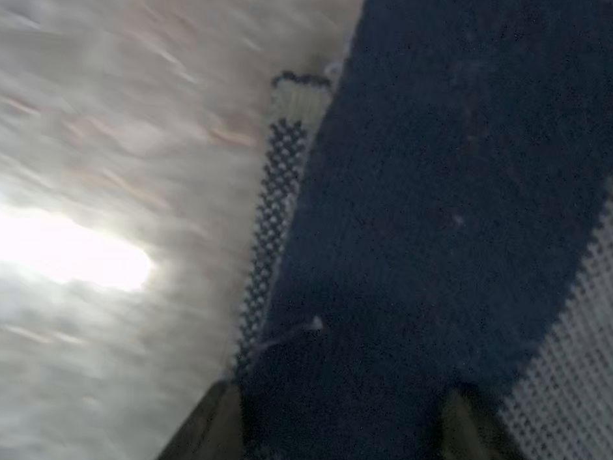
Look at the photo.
### Find the real distance, not the image one, between the point at <289, 265> and the point at <79, 179>. In centimeters, please. Round it.
about 4 centimeters

### Find the real distance, not the image one, between the point at <328, 404> and the point at <10, 180>. In centimeters, please. Round it.
about 7 centimeters

### Find the real distance, not the image one, between the point at <465, 143> and the point at <90, 66>. In centimeters, please. Round it.
about 8 centimeters

### How far does the point at <289, 265> lie from the point of view of this shot? In centimeters, please. Round it.
about 9 centimeters

### What's the depth to the point at <10, 180>? In centimeters, please. Round it.
about 9 centimeters

### What's the depth to the point at <328, 404>? In centimeters, please. Round it.
about 9 centimeters

